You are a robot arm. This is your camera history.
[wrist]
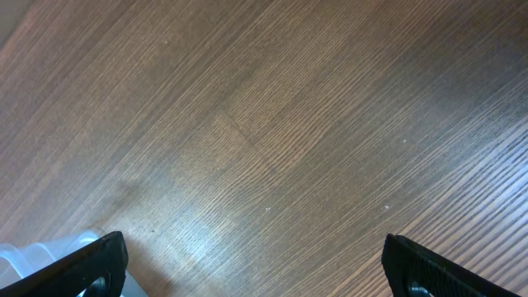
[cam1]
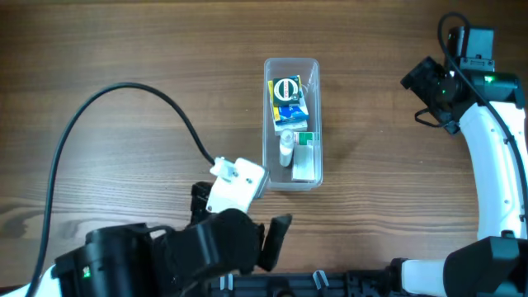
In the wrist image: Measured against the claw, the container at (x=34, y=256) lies left.
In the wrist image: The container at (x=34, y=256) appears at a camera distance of 24.9 cm.
